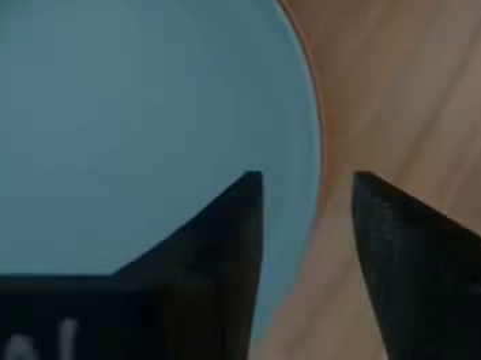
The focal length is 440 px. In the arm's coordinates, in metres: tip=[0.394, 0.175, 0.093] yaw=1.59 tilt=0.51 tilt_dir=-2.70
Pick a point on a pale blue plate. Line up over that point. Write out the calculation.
Pale blue plate: pixel (82, 101)
Going straight down, the gripper lands at: (344, 184)
Offset right in the picture ≈ -0.107 m
Offset up in the picture ≈ 0.035 m
Picture right, in the arm's axes = (cos(yaw), sin(yaw)) = (cos(1.59), sin(1.59)) = (-0.019, 1.000)
Picture up, in the arm's axes = (-sin(yaw), cos(yaw)) = (-1.000, -0.019)
Move = offset right × picture right + offset up × picture up = -0.107 × (-0.019, 1.000) + 0.035 × (-1.000, -0.019) = (-0.033, -0.108) m
Goal = tip + move = (0.394, 0.175) + (-0.033, -0.108) = (0.361, 0.067) m
Length of the move = √((-0.033)² + (-0.108)²) = 0.113 m
Lined up before the move (within 0.02 m)? 0.113 ≥ 0.02, so no
